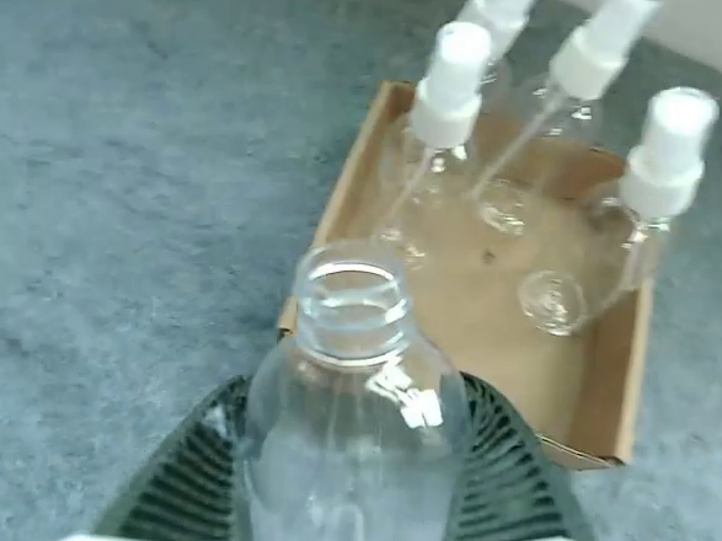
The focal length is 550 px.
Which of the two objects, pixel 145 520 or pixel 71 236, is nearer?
pixel 145 520

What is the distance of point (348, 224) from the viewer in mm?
305

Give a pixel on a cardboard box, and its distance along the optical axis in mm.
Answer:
[342, 191], 275 mm

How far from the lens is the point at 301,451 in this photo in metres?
0.105

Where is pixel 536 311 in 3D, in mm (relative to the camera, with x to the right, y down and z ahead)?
(94, 22, 293)

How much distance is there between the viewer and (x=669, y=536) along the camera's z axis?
24.7 cm

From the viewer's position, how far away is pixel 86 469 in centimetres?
24.6

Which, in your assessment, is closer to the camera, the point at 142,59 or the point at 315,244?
the point at 315,244

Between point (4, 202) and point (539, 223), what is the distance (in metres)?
0.292

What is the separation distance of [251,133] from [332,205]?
9.2cm

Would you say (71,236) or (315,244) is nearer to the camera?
(315,244)

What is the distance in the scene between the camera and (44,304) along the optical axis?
0.909 feet

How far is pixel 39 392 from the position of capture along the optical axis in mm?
259

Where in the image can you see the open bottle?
[351, 352]

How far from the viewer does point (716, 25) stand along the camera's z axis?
36.9 cm

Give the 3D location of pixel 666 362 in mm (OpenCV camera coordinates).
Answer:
(158, 48, 283)

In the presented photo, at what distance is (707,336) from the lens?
0.292m

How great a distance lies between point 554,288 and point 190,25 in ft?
0.917

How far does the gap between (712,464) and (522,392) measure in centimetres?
9.7
